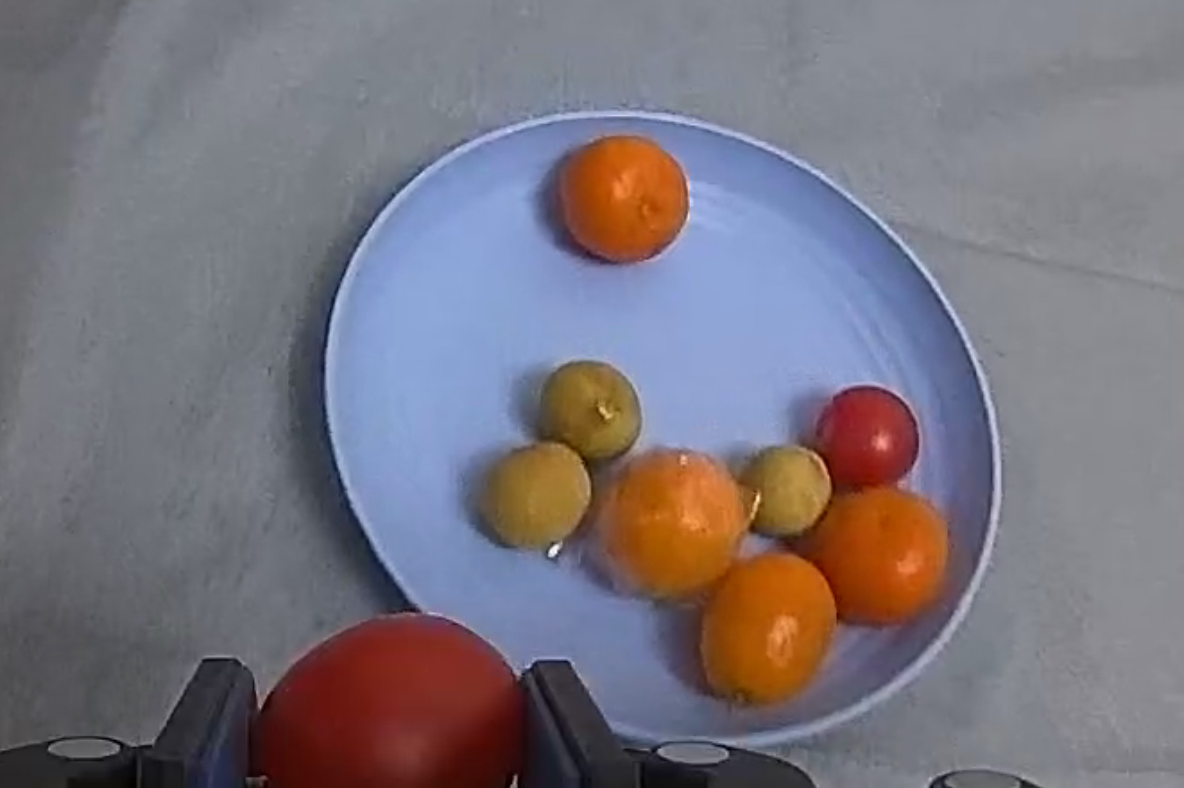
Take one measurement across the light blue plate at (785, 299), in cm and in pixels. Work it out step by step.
True span ≈ 19.6 cm
Edges: (366, 233), (968, 608)
Span in pixels = √((968 - 366)² + (608 - 233)²) = 709 px
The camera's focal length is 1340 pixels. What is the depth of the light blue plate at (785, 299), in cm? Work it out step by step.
Distance from the camera = focal length · true span / span in pixels = 1340 · 19.6 / 709 = 37.0 cm
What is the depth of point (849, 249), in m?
0.397
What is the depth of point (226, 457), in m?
0.358
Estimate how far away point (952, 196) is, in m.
0.437
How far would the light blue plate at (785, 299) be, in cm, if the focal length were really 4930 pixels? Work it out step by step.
Distance from the camera = focal length · true span / span in pixels = 4930 · 19.6 / 709 = 136.3 cm
